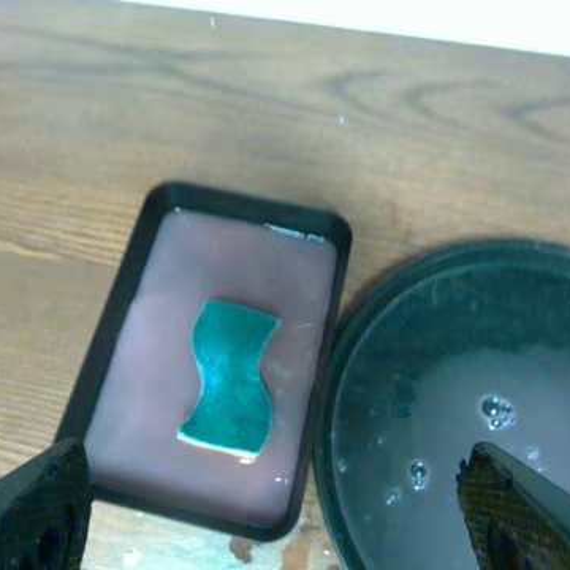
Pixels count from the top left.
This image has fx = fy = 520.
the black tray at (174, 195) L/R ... left
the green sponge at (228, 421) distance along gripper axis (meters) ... 0.24
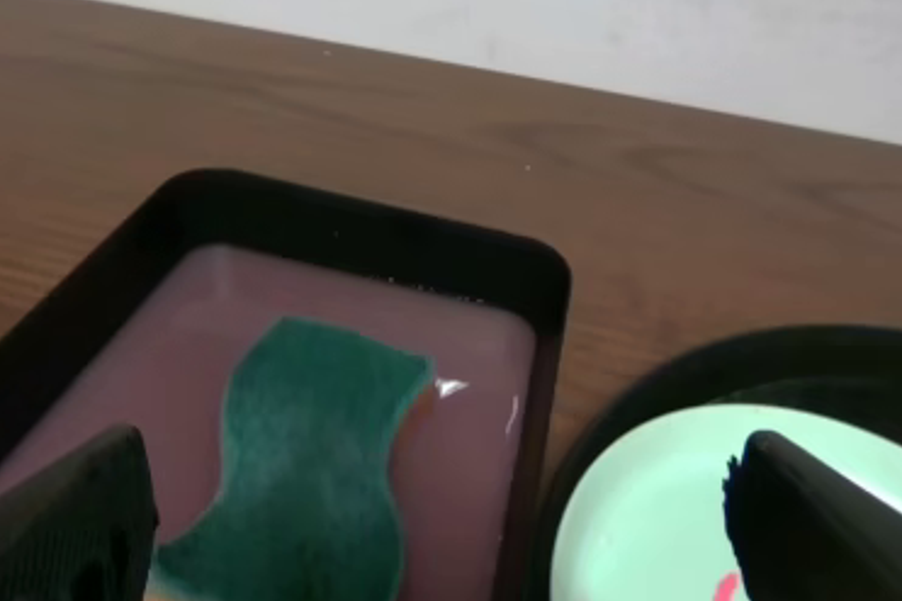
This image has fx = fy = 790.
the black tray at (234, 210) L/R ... left
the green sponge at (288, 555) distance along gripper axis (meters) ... 0.09
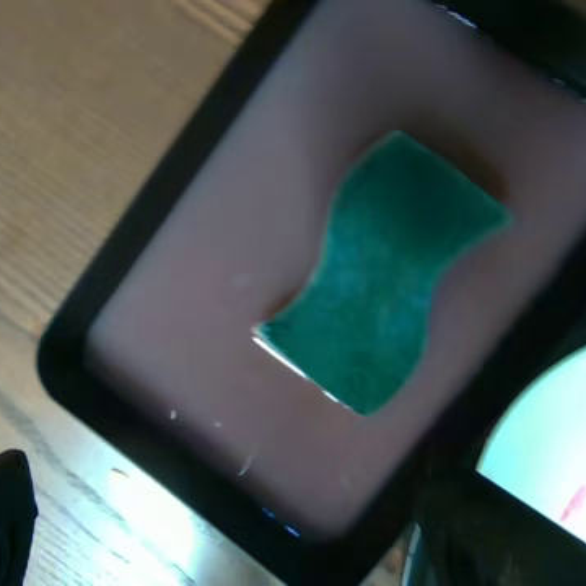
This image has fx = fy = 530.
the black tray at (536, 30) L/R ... right
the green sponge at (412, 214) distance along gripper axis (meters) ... 0.16
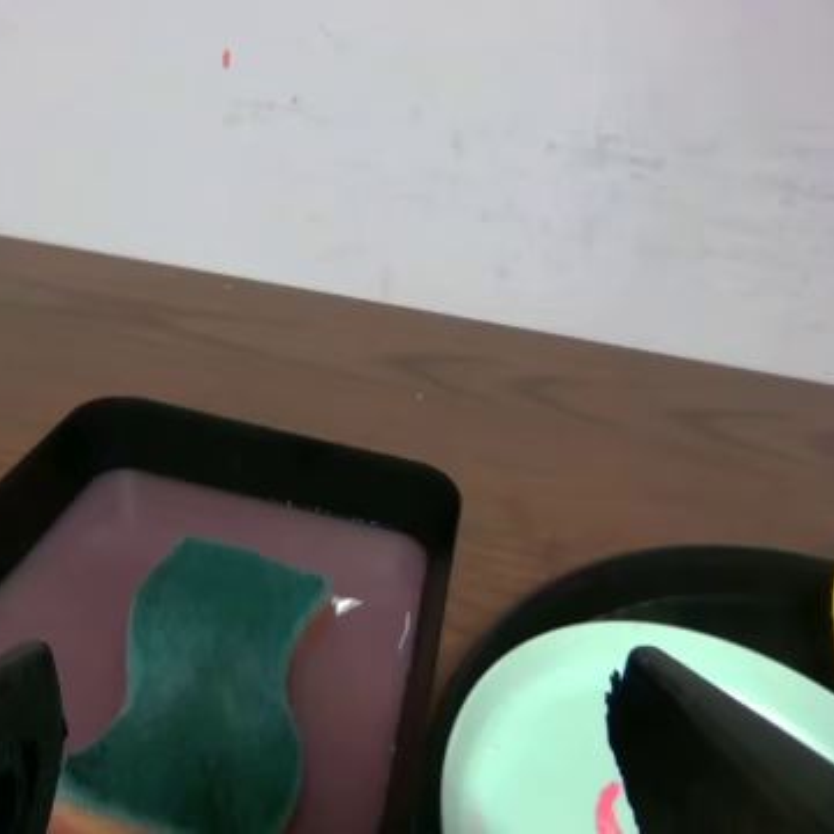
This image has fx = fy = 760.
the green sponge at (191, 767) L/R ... left
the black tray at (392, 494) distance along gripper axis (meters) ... 0.24
